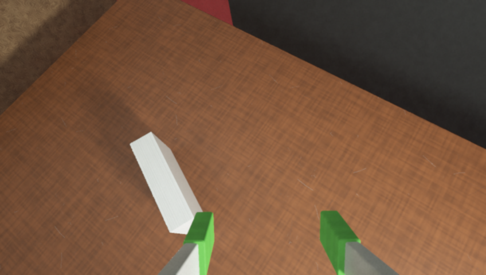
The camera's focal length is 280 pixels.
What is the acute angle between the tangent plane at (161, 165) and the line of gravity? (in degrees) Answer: Approximately 90°.
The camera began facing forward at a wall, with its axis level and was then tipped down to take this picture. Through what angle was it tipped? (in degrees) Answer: Approximately 68°.
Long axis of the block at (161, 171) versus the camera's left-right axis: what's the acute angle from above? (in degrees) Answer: Approximately 59°.
